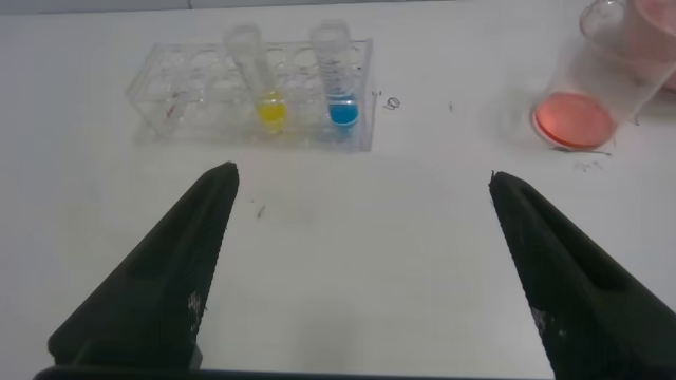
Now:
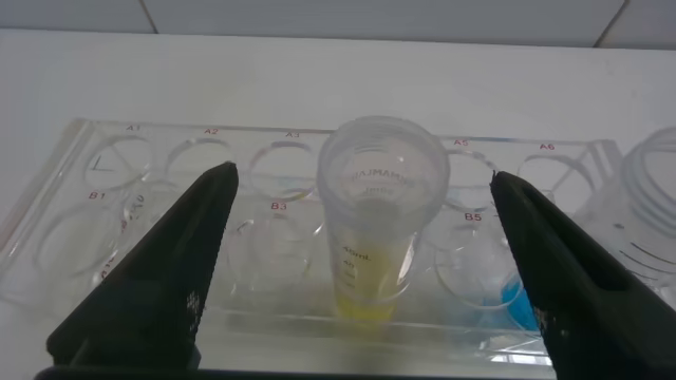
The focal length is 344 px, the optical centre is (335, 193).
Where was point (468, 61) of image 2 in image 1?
[372, 14]
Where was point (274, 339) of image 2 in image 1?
[239, 147]
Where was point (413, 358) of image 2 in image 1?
[299, 151]
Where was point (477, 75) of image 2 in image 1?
[375, 22]
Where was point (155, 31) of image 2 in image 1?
[190, 7]
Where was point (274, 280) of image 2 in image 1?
[242, 125]
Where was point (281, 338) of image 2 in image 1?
[243, 146]
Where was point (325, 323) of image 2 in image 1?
[263, 140]
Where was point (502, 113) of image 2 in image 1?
[381, 43]
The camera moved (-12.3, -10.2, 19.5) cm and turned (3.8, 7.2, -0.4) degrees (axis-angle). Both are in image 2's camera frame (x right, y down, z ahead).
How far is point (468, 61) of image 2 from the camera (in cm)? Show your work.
Same point in image 1: (372, 14)
Lens distortion: small
Without the rotation = (372, 14) rotated by (-3.8, -7.2, 0.4) degrees = (329, 43)
Parallax in x = 329 - 468 = -139 px
Pixels from centre = 329 - 335 = -6 px
Depth = (focal length · move right - pixels from centre · move ahead) / parallax = (344 · (-12.3) - (-6) · 19.5) / (-139) = (-4231.2 - (-117)) / (-139) = -4114.2 / (-139) = 29.6 cm
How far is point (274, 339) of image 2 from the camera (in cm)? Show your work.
Same point in image 1: (239, 147)
Lens distortion: small
Without the rotation = (239, 147) rotated by (-3.8, -7.2, 0.4) degrees = (192, 168)
Parallax in y = 168 - 339 = -171 px
Pixels from centre = 168 - 193 = -25 px
Depth = (focal length · move down - pixels from centre · move ahead) / parallax = (344 · (-10.2) - (-25) · 19.5) / (-171) = (-3508.8 - (-487.5)) / (-171) = -3021.3 / (-171) = 17.7 cm
